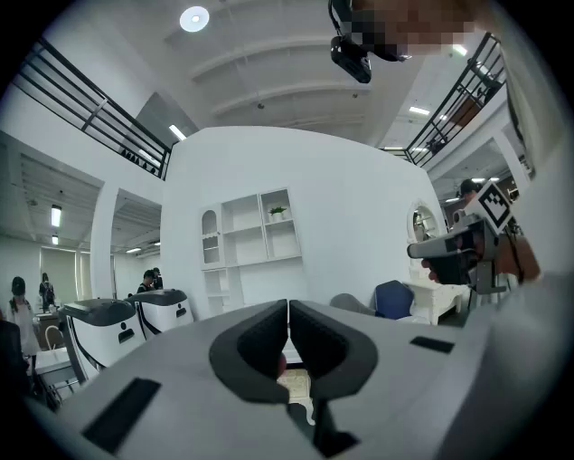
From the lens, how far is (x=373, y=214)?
1336mm

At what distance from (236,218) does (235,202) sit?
0.244 meters

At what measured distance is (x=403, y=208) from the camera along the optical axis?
1301 millimetres

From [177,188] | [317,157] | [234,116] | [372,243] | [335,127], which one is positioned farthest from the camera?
[335,127]

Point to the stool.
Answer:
(296, 385)

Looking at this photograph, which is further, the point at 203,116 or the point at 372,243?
the point at 203,116

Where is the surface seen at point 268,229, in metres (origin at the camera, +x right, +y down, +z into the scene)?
(-0.182, -0.004, 1.292)

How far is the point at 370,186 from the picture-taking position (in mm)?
1395

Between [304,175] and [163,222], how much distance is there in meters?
2.209

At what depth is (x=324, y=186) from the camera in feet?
4.777

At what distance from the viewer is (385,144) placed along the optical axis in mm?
4545

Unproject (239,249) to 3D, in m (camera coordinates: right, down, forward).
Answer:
(-0.528, 0.214, 1.447)

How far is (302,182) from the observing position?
1496 mm

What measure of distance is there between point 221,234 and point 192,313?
1209 millimetres

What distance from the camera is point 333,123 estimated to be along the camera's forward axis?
4.281m

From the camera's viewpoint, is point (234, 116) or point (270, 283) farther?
point (234, 116)

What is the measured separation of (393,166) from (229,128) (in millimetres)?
2532

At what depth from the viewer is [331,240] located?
134.6 centimetres
